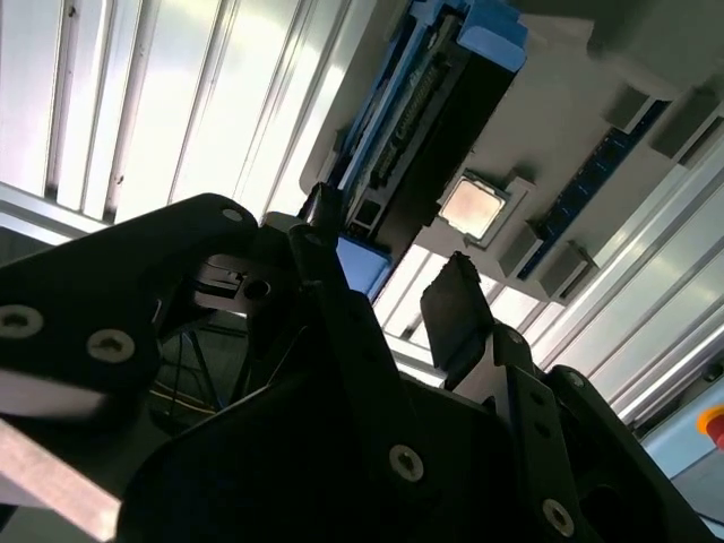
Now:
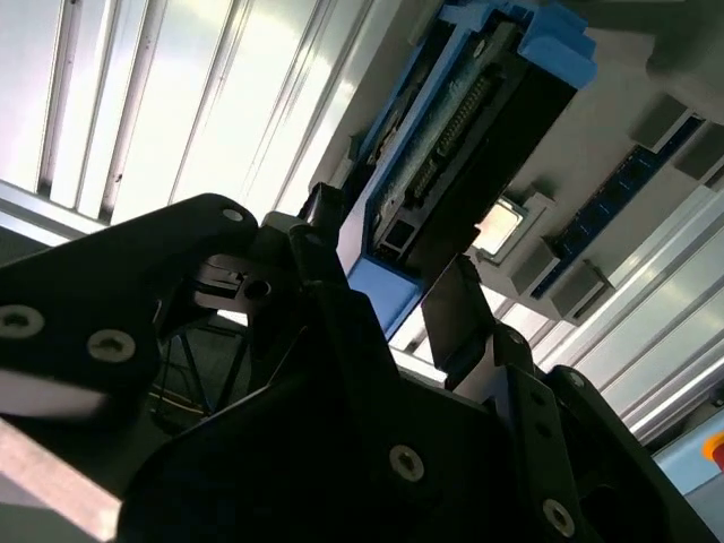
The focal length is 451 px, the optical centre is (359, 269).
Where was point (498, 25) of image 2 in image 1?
[445, 18]
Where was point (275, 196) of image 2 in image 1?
[268, 192]
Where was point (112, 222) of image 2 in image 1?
[115, 222]
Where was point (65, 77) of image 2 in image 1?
[66, 87]
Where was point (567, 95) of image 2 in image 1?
[507, 78]
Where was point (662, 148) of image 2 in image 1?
[634, 129]
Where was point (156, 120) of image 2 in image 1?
[153, 124]
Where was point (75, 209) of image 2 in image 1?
[80, 211]
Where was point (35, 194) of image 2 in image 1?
[43, 198]
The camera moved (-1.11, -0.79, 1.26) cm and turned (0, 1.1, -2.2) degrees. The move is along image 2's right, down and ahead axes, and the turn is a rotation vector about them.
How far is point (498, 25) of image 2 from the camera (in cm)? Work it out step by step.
Same point in image 1: (445, 18)
Lens distortion: small
Without the rotation = (445, 18) rotated by (0, -1.1, 2.2) degrees = (446, 22)
Parallax in x = 446 − 498 = -52 px
Pixels from centre = 446 − 359 = 87 px
Depth = (focal length × move right − pixels from centre × move ahead) / parallax = (451 × (-1.11) − 87 × 1.26) / (-52) = (-500.61 − 109.62) / (-52) = -610.23 / (-52) = 11.7 cm
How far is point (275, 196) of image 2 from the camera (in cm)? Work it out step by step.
Same point in image 1: (268, 192)
Lens distortion: small
Without the rotation = (268, 192) rotated by (0, -1.1, 2.2) degrees = (262, 188)
Parallax in x = 262 − 275 = -13 px
Pixels from centre = 262 − 359 = -97 px
Depth = (focal length × move right − pixels from centre × move ahead) / parallax = (451 × (-1.11) − (-97) × 1.26) / (-13) = (-500.61 − (-122.22)) / (-13) = -378.39 / (-13) = 29.1 cm
